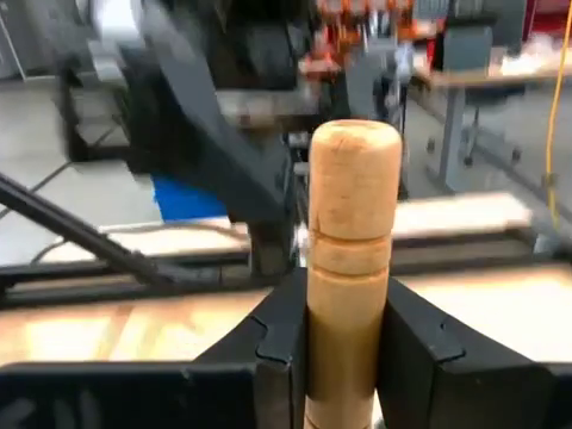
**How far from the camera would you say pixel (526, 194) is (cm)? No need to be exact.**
234 cm

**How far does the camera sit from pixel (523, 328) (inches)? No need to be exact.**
15 in

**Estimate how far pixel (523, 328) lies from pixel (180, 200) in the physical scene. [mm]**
2006 mm

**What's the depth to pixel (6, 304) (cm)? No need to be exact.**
49 cm

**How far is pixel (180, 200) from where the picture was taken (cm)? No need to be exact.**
220 cm

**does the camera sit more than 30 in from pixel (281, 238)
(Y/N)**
N

